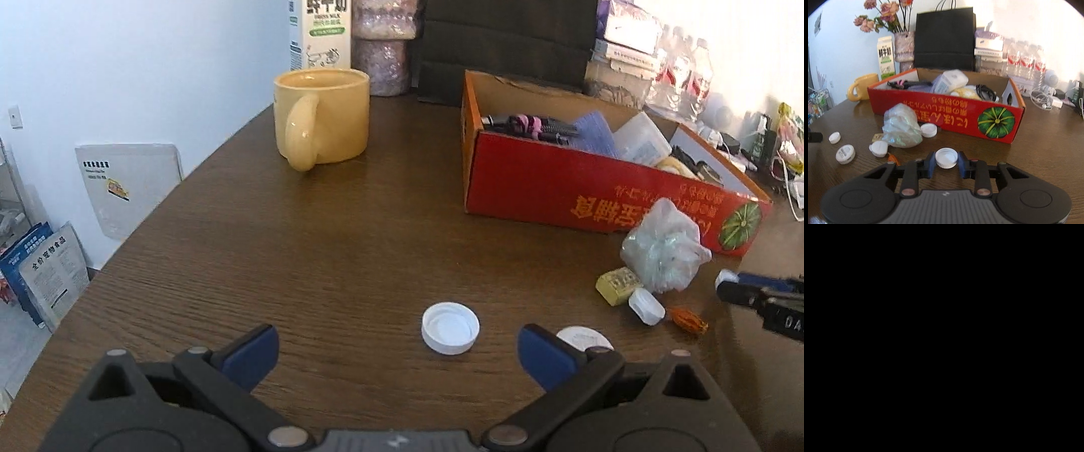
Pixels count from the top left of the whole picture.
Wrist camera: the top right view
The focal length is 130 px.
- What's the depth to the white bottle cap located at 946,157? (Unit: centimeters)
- 14.6 centimeters
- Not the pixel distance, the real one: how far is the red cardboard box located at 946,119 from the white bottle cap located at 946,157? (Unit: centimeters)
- 8.9 centimeters
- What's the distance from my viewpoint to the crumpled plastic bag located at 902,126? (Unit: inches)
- 6.6 inches
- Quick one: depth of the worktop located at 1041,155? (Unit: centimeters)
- 17.5 centimeters
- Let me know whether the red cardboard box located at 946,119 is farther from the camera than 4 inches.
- yes
